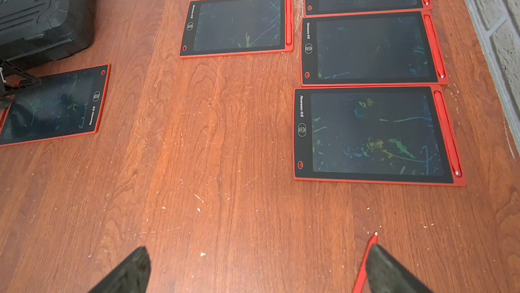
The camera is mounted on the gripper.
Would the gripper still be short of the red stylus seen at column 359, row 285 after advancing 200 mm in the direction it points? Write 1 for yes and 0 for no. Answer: 0
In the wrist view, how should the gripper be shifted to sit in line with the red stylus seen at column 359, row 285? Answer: Roughly 118 mm to the right and 189 mm down.
